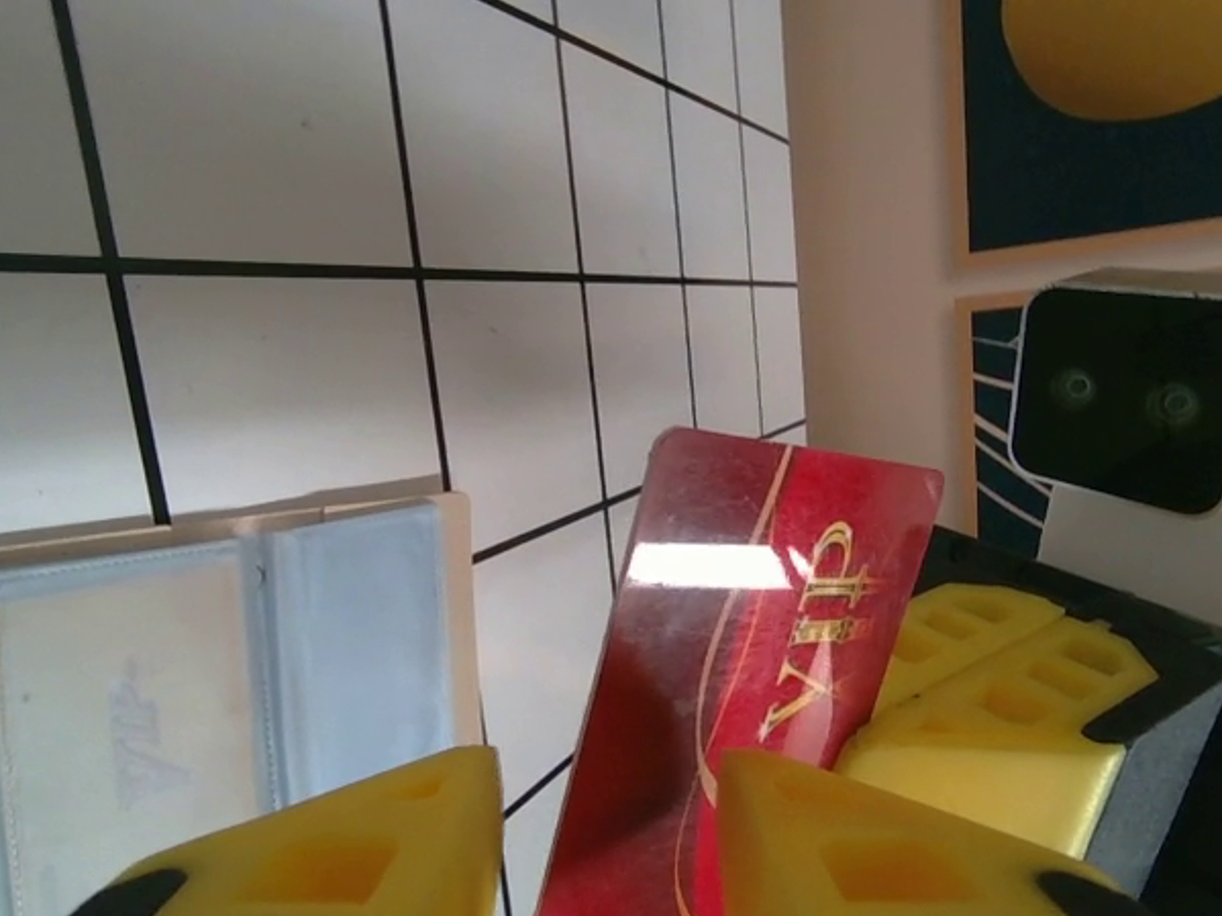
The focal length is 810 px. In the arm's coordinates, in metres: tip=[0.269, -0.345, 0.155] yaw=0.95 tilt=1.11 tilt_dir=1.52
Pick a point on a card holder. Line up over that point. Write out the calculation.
Card holder: at (156, 698)
Spot straight below the gripper: (610, 784)
Error right in the image ≈ 0.025 m, after correcting for the viewing angle (in raw pixels, the point is left of the landing spot)
Error up in the image ≈ -0.011 m, after correcting for the viewing angle (in raw pixels, the point is above the landing spot)
Image right, in the arm's axes = (cos(yaw), sin(yaw)) = (cos(0.95), sin(0.95)) = (0.582, 0.813)
Image up, in the arm's axes = (-sin(yaw), cos(yaw)) = (-0.813, 0.582)
Move = error right × image right + error up × image up = 0.025 × (0.582, 0.813) + (-0.011) × (-0.813, 0.582) = (0.023, 0.014) m
Goal = tip + move = (0.269, -0.345) + (0.023, 0.014) = (0.292, -0.331) m
Distance to move = √(0.023² + 0.014²) = 0.027 m
Lined up already (within 0.02 m)? 0.027 ≥ 0.02, so no
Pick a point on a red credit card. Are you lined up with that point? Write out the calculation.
Red credit card: at (772, 566)
Spot straight below the gripper: (610, 784)
Error right in the image ≈ 0.009 m
Error up in the image ≈ 0.025 m
Image right, in the arm's axes = (cos(yaw), sin(yaw)) = (cos(0.95), sin(0.95)) = (0.582, 0.813)
Image up, in the arm's axes = (-sin(yaw), cos(yaw)) = (-0.813, 0.582)
Move = error right × image right + error up × image up = 0.009 × (0.582, 0.813) + 0.025 × (-0.813, 0.582) = (-0.015, 0.022) m
Goal = tip + move = (0.269, -0.345) + (-0.015, 0.022) = (0.254, -0.323) m
Distance to move = √((-0.015)² + 0.022²) = 0.027 m
Lined up (within 0.02 m)? 0.027 ≥ 0.02, so no
